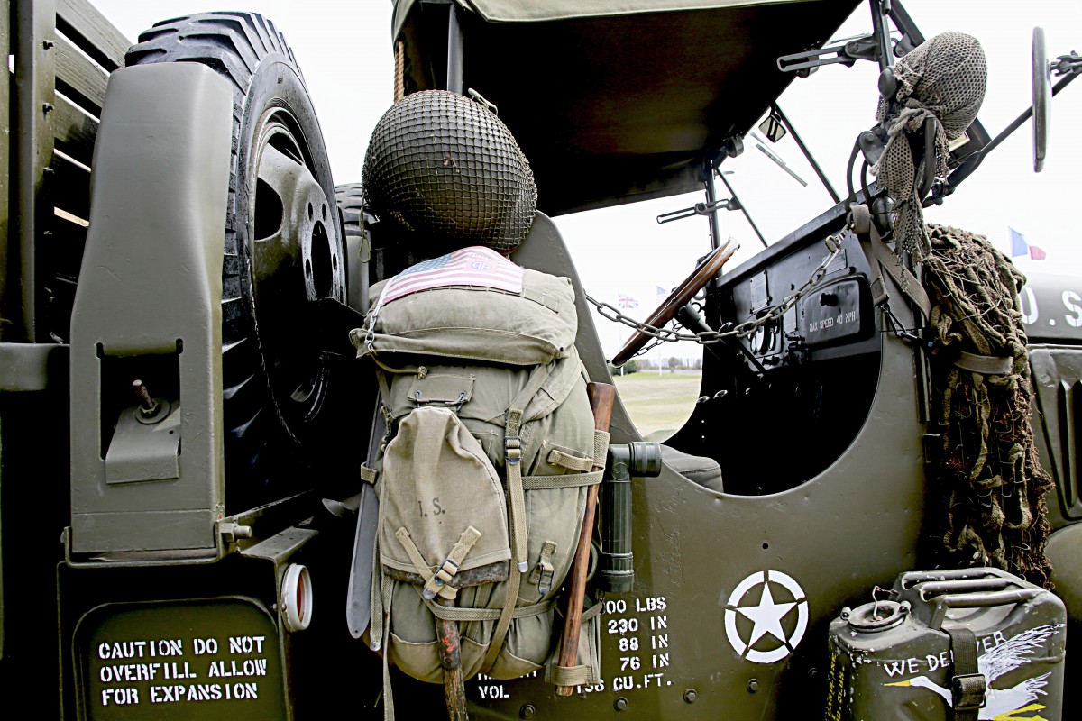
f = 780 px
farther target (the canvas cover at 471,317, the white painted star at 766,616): white painted star
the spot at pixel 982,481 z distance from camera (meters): 1.4
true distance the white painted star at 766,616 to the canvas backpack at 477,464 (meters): 0.7
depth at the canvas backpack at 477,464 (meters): 1.0
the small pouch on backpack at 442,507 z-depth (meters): 1.0
